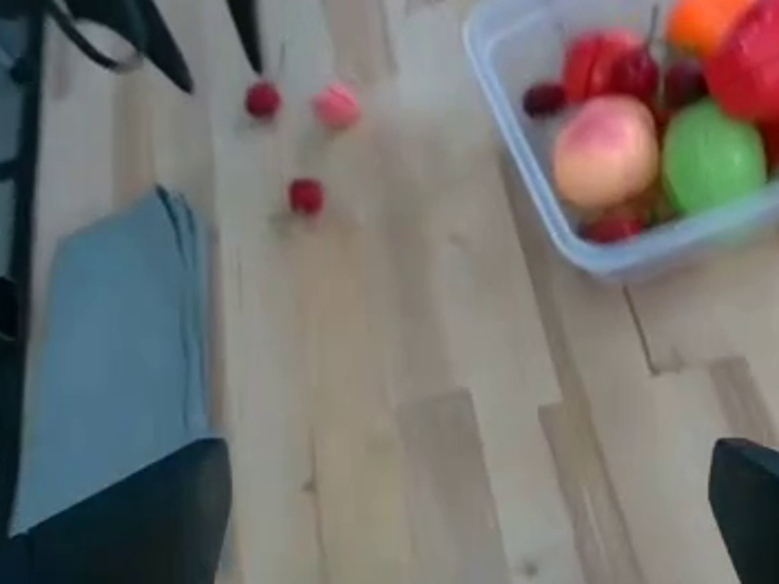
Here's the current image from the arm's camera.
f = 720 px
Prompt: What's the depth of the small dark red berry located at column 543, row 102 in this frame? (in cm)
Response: about 40.2 centimeters

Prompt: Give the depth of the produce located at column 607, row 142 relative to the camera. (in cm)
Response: about 34.7 centimeters

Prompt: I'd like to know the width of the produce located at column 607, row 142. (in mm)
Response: about 50 millimeters

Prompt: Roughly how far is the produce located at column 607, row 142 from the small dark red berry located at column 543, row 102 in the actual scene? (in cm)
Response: about 6.9 centimeters

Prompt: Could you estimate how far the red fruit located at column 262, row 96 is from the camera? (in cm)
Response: about 46.6 centimeters

